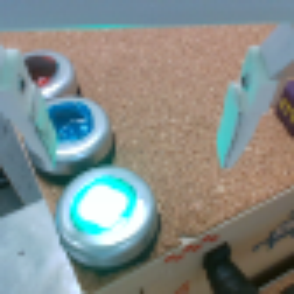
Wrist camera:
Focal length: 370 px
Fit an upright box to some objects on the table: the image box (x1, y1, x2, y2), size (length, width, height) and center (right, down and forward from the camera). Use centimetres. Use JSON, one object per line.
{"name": "round silver push light", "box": [56, 168, 158, 270], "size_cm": [6.4, 6.4, 4.3], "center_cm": [-2.5, 5.1, 25.8]}

